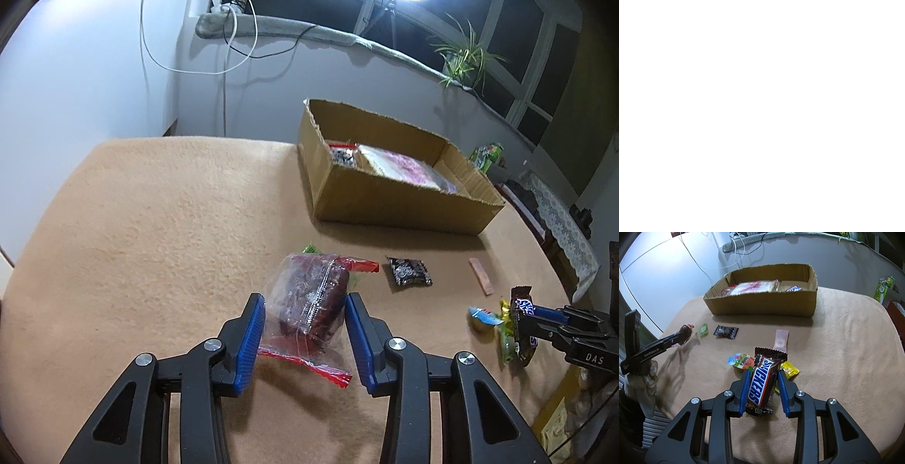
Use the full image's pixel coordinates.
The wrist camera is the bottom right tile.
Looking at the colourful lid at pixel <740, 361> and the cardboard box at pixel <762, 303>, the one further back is the cardboard box.
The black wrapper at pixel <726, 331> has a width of 2.4 cm.
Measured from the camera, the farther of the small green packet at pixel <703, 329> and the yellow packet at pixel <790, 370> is the small green packet.
